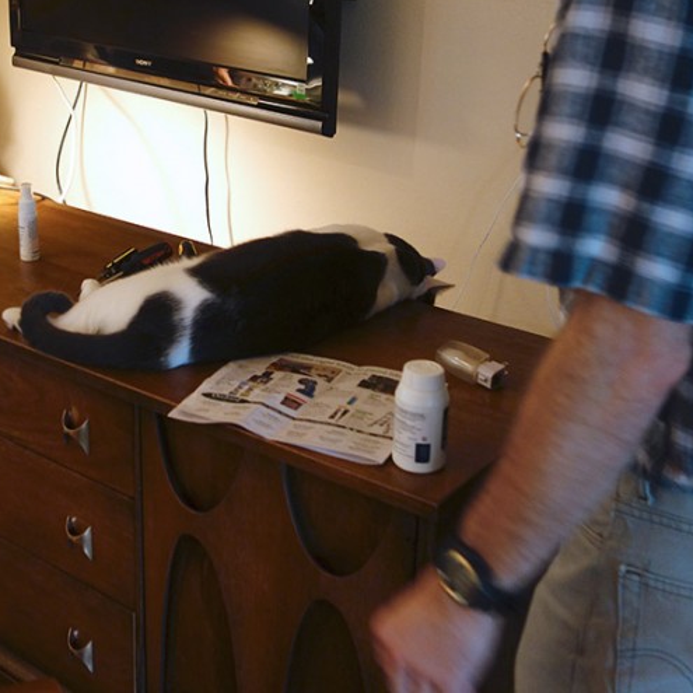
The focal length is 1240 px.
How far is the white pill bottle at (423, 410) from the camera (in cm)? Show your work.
Edge pixels: (424, 359), (415, 474)
True span ≈ 12.1 cm
Span in pixels = √((424 - 415)² + (474 - 359)²) = 115 px
Depth = focal length × true span / span in pixels = 1240 × 12.1 / 115 = 130.5 cm
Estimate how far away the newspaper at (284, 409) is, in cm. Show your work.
Edge pixels: (172, 409), (392, 449)
True span ≈ 26.3 cm
Span in pixels = √((392 - 172)² + (449 - 409)²) = 224 px
Depth = focal length × true span / span in pixels = 1240 × 26.3 / 224 = 145.6 cm
